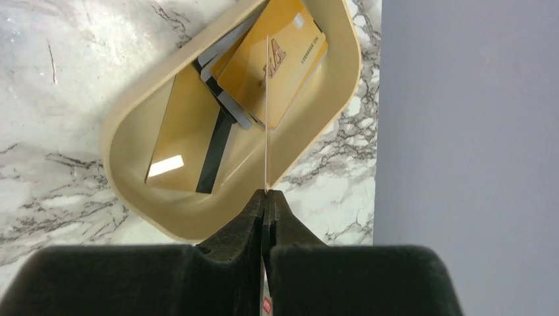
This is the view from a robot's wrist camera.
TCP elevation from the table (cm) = 8.2
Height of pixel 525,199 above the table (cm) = 14.0
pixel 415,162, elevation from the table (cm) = 3.0
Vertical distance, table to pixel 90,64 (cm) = 0.0
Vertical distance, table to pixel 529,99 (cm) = 12.6
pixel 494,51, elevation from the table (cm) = 9.4
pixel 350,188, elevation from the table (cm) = 0.0
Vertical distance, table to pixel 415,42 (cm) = 2.1
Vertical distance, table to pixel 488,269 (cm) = 12.5
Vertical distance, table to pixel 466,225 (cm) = 9.6
